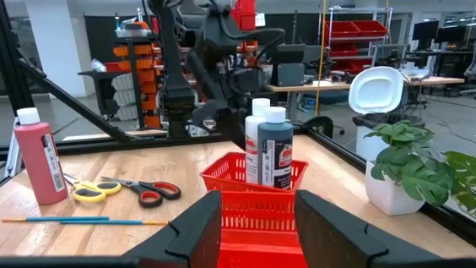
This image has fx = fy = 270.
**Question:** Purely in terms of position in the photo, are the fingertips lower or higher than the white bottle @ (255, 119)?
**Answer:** lower

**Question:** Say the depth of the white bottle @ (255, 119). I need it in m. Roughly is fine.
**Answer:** 0.38m

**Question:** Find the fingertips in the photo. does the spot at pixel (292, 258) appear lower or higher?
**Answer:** lower

